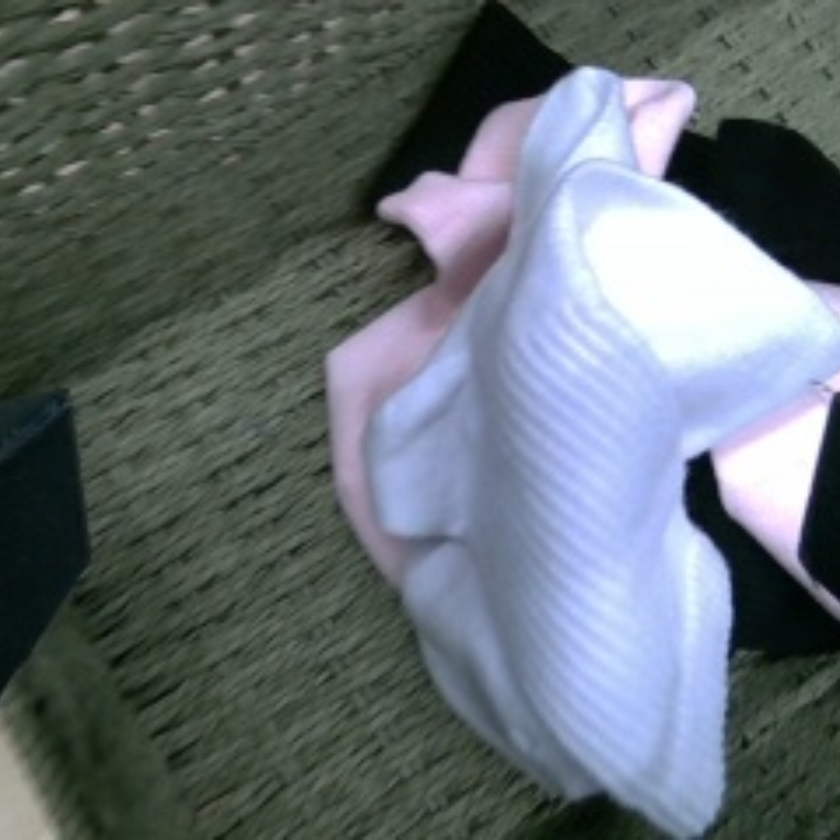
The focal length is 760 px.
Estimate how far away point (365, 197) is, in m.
0.227
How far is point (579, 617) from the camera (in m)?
0.148
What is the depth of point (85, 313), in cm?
21.4
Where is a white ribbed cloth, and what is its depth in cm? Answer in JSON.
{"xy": [635, 337], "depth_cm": 14.3}
